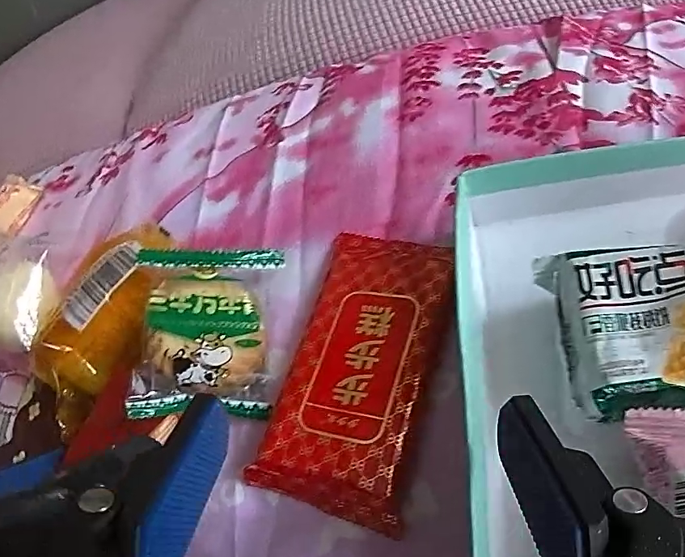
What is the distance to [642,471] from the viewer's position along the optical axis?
0.113 metres

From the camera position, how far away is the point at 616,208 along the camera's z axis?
184mm

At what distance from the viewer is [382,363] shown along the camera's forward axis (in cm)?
17.7

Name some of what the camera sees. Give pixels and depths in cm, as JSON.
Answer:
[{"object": "teal box", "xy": [675, 176], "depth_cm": 17.3}]

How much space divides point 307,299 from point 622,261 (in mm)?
128

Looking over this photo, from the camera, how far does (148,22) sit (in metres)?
0.607

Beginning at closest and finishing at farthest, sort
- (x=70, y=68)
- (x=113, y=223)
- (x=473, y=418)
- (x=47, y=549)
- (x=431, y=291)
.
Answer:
1. (x=47, y=549)
2. (x=473, y=418)
3. (x=431, y=291)
4. (x=113, y=223)
5. (x=70, y=68)

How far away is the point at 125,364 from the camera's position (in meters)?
0.197

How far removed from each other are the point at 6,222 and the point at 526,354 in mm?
378

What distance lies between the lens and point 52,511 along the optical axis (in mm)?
71

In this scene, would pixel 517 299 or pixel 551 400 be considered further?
pixel 517 299

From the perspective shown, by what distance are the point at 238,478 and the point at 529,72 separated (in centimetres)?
25.5

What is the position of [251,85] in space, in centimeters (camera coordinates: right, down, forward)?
(-7.2, -15.1, 36.5)

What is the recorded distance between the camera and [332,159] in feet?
0.856

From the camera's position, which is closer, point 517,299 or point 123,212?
point 517,299

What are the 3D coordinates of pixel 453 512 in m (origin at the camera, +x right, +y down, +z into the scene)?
(0.036, 0.077, 0.148)

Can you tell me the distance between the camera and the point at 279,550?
0.158 metres

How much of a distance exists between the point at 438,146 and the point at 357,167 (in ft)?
0.139
